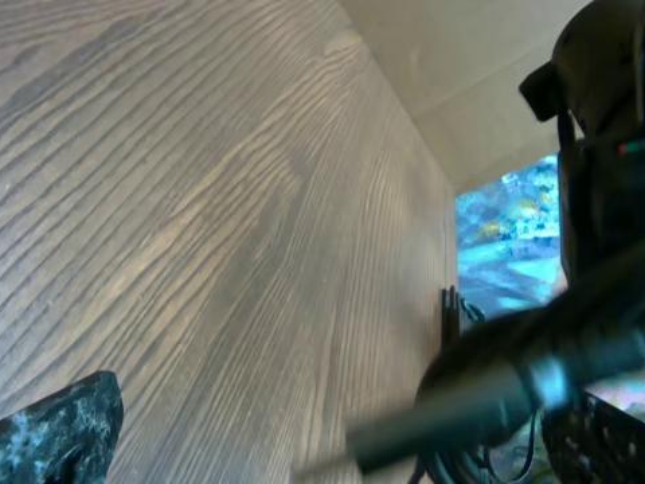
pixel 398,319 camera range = 50 centimeters
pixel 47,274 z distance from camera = 21 centimeters
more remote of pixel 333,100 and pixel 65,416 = Pixel 333,100
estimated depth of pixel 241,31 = 46 centimeters
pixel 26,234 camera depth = 21 centimeters
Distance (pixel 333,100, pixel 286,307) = 36 centimeters
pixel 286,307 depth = 34 centimeters
